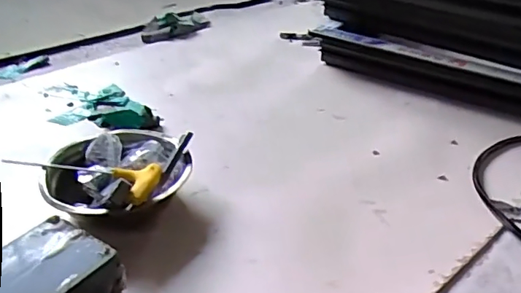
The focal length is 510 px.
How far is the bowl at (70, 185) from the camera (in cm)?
66.0
